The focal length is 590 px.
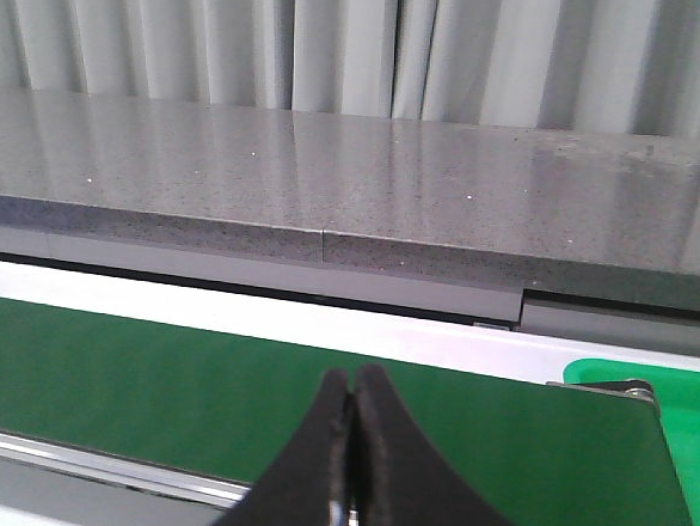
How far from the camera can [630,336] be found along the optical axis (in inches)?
24.88

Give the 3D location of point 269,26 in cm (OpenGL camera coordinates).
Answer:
(-16.2, 47.5, -118.3)

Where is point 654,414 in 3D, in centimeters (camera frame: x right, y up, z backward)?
(21.5, -10.7, -42.1)

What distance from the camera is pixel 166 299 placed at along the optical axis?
691 millimetres

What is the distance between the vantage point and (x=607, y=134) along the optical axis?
112.3 centimetres

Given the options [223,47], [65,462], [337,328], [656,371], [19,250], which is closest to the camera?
[65,462]

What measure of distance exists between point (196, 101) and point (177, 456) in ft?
3.670

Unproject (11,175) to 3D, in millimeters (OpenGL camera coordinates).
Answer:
(-452, 117, -792)

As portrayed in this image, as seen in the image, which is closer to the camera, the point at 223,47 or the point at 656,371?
the point at 656,371

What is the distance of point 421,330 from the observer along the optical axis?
0.646 m

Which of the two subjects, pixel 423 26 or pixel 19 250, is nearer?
pixel 19 250

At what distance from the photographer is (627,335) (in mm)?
633

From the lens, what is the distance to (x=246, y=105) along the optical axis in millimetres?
1309

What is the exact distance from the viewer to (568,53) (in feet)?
3.611

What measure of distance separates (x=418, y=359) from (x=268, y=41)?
0.849 metres

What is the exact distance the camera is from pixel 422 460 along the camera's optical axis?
0.080 metres

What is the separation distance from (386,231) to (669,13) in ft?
2.556

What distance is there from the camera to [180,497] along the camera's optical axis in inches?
14.53

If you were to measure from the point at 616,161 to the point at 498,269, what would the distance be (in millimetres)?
452

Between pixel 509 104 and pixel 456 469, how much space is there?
0.938 metres

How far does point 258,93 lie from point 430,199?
0.676 m

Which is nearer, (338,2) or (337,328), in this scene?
(337,328)

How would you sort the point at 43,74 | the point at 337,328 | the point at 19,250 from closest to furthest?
the point at 337,328
the point at 19,250
the point at 43,74
